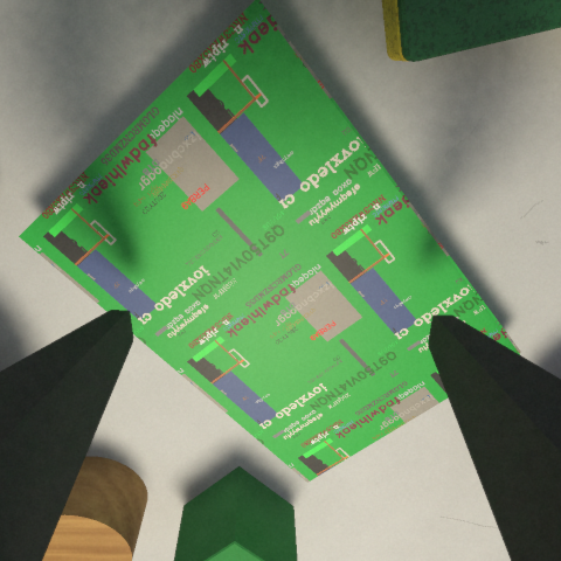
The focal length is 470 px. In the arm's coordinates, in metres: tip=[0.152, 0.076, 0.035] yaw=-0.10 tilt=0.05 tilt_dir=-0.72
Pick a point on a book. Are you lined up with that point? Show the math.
Book: at (265, 253)
Spot straight below the gripper: (278, 291)
Error right in the picture ≈ -0.005 m
Error up in the picture ≈ 0.018 m
Picture right, in the arm's axes = (cos(yaw), sin(yaw)) = (cos(-0.10), sin(-0.10)) = (0.995, -0.100)
Picture up, in the arm's axes = (-sin(yaw), cos(yaw)) = (0.100, 0.995)
Move = error right × picture right + error up × picture up = -0.005 × (0.995, -0.100) + 0.018 × (0.100, 0.995) = (-0.003, 0.018) m
Goal = tip + move = (0.152, 0.076) + (-0.003, 0.018) = (0.149, 0.094) m
Length of the move = √((-0.003)² + 0.018²) = 0.018 m
Lined up (within 0.02 m)? 0.018 < 0.02, so yes
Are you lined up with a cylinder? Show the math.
Cylinder: at (101, 514)
Spot straight below the gripper: (278, 291)
Error right in the picture ≈ -0.085 m
Error up in the picture ≈ -0.115 m
Picture right, in the arm's axes = (cos(yaw), sin(yaw)) = (cos(-0.10), sin(-0.10)) = (0.995, -0.100)
Picture up, in the arm's axes = (-sin(yaw), cos(yaw)) = (0.100, 0.995)
Move = error right × picture right + error up × picture up = -0.085 × (0.995, -0.100) + (-0.115) × (0.100, 0.995) = (-0.096, -0.106) m
Goal = tip + move = (0.152, 0.076) + (-0.096, -0.106) = (0.056, -0.030) m
Length of the move = √((-0.096)² + (-0.106)²) = 0.143 m
Lined up (within 0.02 m)? 0.143 ≥ 0.02, so no
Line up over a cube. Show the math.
Cube: at (237, 523)
Spot straight below the gripper: (278, 291)
Error right in the picture ≈ -0.018 m
Error up in the picture ≈ -0.118 m
Picture right, in the arm's axes = (cos(yaw), sin(yaw)) = (cos(-0.10), sin(-0.10)) = (0.995, -0.100)
Picture up, in the arm's axes = (-sin(yaw), cos(yaw)) = (0.100, 0.995)
Move = error right × picture right + error up × picture up = -0.018 × (0.995, -0.100) + (-0.118) × (0.100, 0.995) = (-0.030, -0.116) m
Goal = tip + move = (0.152, 0.076) + (-0.030, -0.116) = (0.122, -0.040) m
Length of the move = √((-0.030)² + (-0.116)²) = 0.120 m
Already lined up (within 0.02 m)? 0.120 ≥ 0.02, so no
